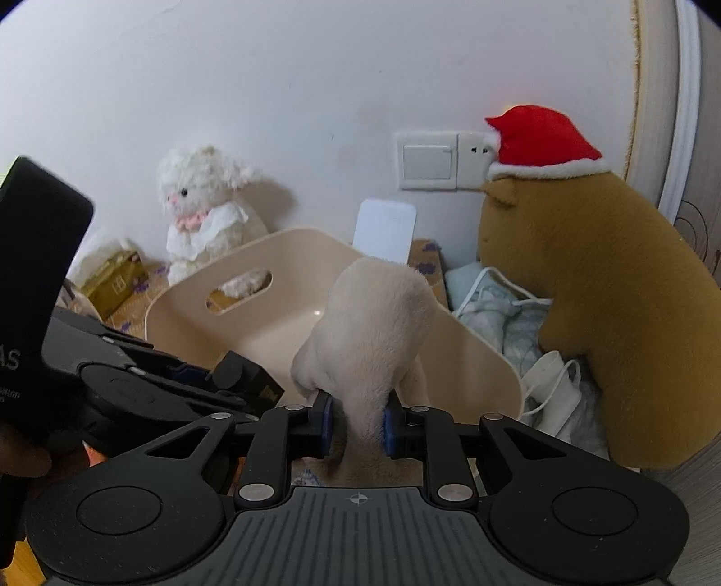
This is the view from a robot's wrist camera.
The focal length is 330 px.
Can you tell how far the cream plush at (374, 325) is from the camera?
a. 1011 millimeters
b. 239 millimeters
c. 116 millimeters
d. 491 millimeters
c.
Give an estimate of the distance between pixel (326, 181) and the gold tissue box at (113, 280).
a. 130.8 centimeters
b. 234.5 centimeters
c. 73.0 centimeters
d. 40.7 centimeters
d.
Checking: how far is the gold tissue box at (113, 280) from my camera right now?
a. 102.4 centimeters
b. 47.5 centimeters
b.
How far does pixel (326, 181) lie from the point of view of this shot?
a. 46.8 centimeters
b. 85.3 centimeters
a.
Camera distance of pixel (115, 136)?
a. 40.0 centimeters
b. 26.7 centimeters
a.
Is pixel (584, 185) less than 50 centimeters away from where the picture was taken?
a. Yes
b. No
a.
